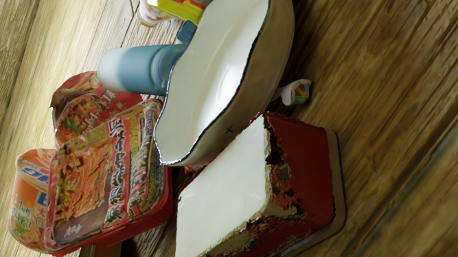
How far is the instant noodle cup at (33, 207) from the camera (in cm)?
95.8
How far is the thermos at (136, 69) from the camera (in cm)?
79.8
